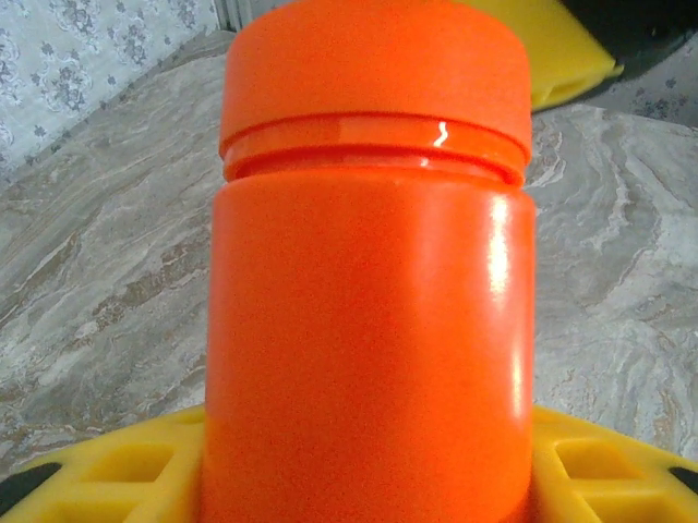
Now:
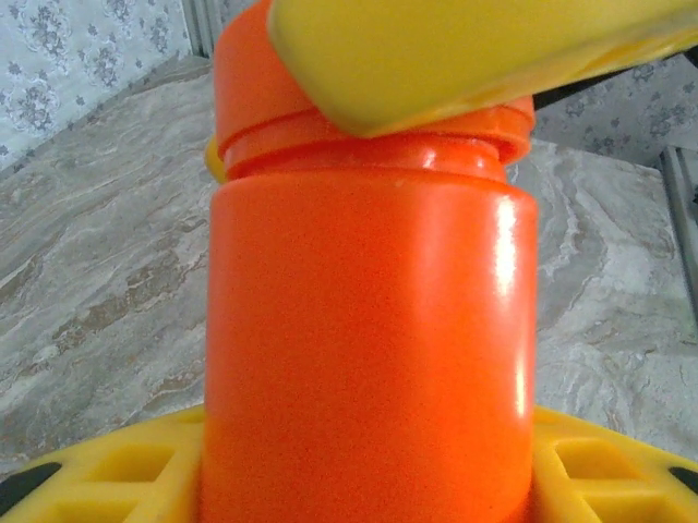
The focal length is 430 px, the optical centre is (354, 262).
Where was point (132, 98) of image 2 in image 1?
[162, 76]
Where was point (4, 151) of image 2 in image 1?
[42, 133]
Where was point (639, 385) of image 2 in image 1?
[697, 365]
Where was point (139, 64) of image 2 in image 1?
[167, 41]
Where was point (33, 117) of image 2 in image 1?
[67, 97]
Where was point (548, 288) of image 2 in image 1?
[595, 262]
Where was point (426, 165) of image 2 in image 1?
moved
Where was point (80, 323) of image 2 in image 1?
[118, 299]
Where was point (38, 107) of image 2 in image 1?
[72, 87]
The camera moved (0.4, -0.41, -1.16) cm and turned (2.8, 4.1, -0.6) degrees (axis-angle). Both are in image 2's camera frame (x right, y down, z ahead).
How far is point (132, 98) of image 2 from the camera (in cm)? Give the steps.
Same point in image 1: (162, 76)
Lens distortion: small
Without the rotation = (162, 76) rotated by (-2.8, -4.1, 0.6) degrees = (130, 92)
Disparity in y = 92 - 98 = -6 px, too small to triangulate
Depth by eye ≈ 57.6 cm
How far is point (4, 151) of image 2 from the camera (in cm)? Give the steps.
Same point in image 1: (42, 133)
Lens distortion: small
Without the rotation = (42, 133) rotated by (-2.8, -4.1, 0.6) degrees = (-1, 145)
Disparity in y = 145 - 151 = -6 px, too small to triangulate
Depth by eye ≈ 46.4 cm
